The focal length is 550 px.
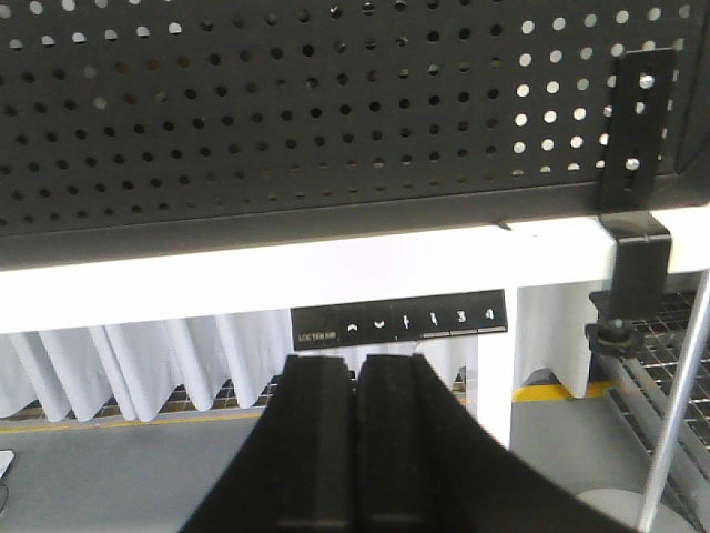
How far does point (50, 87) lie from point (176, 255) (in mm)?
115

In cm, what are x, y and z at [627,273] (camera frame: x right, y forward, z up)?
(15.7, 31.8, -1.3)

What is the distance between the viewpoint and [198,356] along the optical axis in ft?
4.19

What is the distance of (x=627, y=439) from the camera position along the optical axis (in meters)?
1.20

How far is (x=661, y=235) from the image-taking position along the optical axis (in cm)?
30.8

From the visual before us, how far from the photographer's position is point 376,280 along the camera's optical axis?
324mm

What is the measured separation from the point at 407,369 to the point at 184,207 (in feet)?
0.84

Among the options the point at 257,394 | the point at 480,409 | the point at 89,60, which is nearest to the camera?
the point at 89,60

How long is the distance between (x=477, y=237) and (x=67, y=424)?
1357 mm

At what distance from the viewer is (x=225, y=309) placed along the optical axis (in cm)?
33.2

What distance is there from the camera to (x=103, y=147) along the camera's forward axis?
12.31 inches

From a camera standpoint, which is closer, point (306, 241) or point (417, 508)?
point (417, 508)

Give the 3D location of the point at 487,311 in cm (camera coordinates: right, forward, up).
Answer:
(8.0, 32.9, -3.6)

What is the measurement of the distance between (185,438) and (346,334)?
3.684 feet

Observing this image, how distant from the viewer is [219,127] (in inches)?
12.14

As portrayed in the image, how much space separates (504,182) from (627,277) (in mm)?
88

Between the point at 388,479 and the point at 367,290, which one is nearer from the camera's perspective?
the point at 388,479

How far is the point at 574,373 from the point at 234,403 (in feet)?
2.63

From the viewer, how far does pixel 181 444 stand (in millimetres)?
1294

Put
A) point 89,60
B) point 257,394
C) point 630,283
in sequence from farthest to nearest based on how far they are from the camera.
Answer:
point 257,394, point 630,283, point 89,60

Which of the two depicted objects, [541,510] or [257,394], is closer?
[541,510]

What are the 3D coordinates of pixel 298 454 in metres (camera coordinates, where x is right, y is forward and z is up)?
(-0.008, 0.080, -0.029)

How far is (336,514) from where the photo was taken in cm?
6.8
